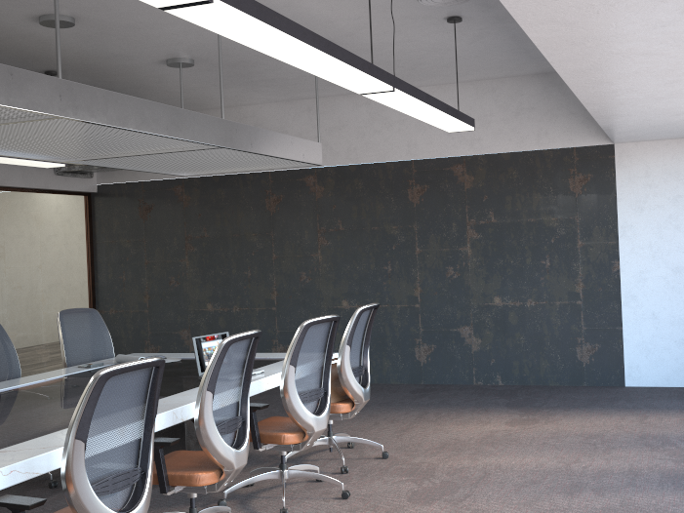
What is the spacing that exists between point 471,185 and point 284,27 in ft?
20.2

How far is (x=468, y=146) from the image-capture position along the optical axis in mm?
9493

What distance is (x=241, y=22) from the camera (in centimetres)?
332

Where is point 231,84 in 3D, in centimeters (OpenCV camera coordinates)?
(-116, -181, 914)

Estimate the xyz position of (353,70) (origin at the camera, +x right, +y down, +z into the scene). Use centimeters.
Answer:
(6, -93, 430)

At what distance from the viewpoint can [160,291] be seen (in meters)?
11.0

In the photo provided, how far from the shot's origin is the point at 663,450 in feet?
20.4

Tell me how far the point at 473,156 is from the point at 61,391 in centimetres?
543

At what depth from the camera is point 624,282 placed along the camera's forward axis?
8910 millimetres

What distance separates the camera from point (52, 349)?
1067 centimetres

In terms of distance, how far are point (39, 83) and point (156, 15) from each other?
7.73 ft

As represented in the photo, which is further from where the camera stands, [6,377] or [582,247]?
[582,247]

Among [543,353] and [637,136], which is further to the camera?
[543,353]

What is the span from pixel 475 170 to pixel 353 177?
1.44 meters

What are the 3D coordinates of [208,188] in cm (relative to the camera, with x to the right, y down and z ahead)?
(-164, -84, 1074)

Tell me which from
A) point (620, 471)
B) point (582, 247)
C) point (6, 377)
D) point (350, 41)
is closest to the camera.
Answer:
point (620, 471)

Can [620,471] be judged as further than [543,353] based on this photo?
No

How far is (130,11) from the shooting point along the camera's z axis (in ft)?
20.7

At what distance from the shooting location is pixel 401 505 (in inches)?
207

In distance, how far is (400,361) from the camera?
9.86m

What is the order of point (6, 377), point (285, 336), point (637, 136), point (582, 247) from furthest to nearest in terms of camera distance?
point (285, 336) → point (582, 247) → point (637, 136) → point (6, 377)

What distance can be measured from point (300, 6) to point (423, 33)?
1.36m

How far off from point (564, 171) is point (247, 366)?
5435mm
